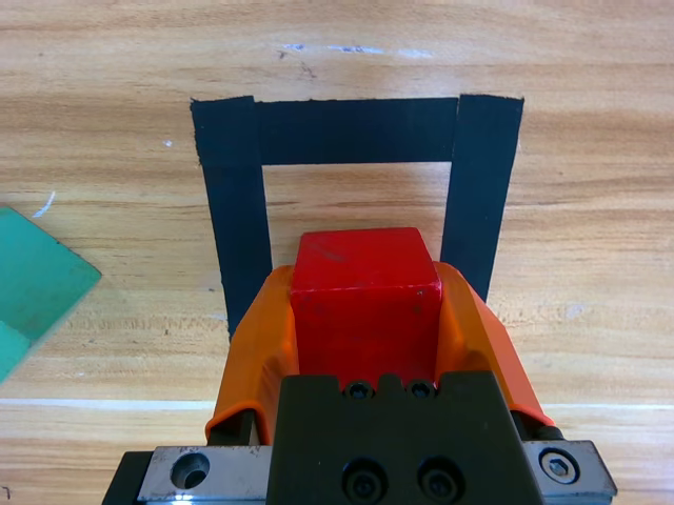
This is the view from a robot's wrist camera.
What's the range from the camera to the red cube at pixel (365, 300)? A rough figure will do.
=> 109 mm
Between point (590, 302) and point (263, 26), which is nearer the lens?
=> Point (263, 26)
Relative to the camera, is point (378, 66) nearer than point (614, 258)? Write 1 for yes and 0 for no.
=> 1
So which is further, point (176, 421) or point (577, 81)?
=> Point (176, 421)
